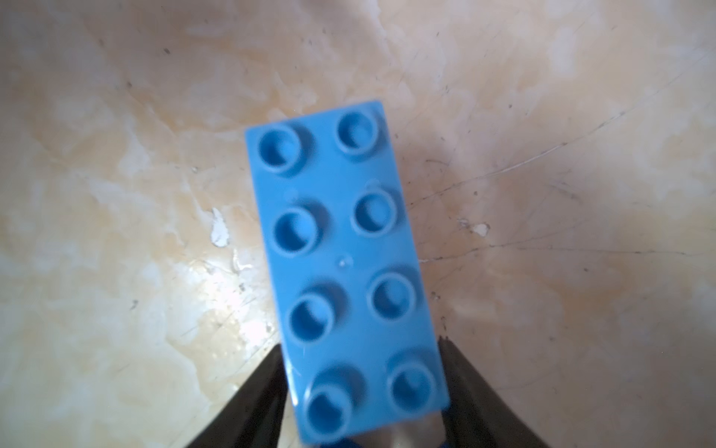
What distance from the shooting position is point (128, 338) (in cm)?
10.7

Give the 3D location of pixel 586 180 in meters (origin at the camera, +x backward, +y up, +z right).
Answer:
(-0.118, 0.018, 0.107)

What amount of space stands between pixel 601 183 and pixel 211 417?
0.659 feet

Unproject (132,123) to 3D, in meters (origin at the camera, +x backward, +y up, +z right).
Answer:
(-0.115, 0.042, -0.105)

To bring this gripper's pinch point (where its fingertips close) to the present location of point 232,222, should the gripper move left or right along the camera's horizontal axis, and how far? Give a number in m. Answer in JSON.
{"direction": "left", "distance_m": 0.058}

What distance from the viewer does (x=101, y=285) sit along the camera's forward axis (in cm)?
10.9

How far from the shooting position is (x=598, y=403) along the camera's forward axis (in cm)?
11.0

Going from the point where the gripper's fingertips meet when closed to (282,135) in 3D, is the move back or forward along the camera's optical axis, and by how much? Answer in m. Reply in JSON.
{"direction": "back", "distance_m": 0.040}

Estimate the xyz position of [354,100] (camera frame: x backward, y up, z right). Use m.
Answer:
(-0.119, 0.053, -0.003)

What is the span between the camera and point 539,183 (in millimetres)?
118

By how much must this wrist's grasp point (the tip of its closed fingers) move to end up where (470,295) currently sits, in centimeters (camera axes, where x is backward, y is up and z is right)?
(-1.7, 2.0, 4.9)

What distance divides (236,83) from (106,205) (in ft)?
0.254

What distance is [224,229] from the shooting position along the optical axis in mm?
112

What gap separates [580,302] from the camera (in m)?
0.113

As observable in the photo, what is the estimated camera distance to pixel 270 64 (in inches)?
4.69

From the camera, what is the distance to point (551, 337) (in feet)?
0.367

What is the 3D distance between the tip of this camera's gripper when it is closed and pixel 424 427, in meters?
0.043

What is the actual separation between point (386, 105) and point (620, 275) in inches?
5.15

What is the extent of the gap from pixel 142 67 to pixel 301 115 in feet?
0.254

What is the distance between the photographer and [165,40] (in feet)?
0.389

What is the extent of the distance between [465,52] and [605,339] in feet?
0.458

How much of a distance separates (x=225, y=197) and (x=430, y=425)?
0.129 meters
